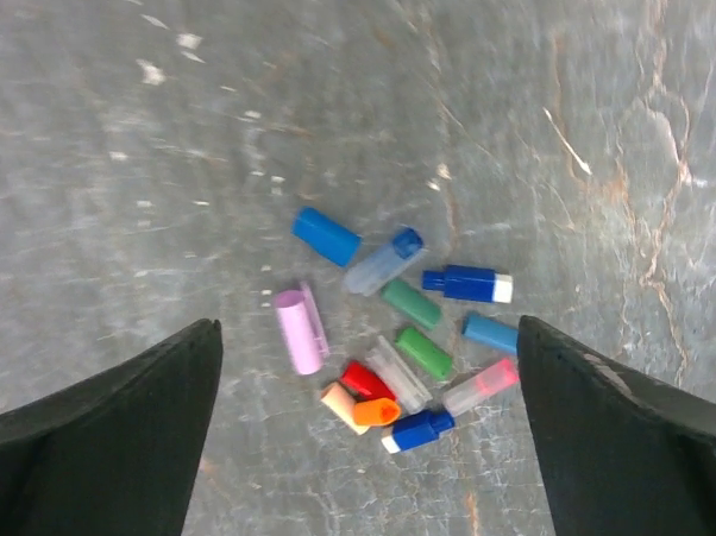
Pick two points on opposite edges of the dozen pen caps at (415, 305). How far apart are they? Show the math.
Physical size ≈ 3.0 cm
Edge pixels: (387, 285), (438, 322)
Size in the image = sqrt((438 - 387)^2 + (322 - 285)^2) = 63 px
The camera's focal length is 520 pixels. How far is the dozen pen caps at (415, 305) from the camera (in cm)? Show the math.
Depth = focal length * physical size / size in the image = 520 * 3.0 / 63 = 24.8 cm
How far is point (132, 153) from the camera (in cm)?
25.4
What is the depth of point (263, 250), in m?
0.26
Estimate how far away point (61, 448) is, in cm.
7.2
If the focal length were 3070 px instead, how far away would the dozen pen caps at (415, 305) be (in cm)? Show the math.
Depth = focal length * physical size / size in the image = 3070 * 3.0 / 63 = 146.2 cm
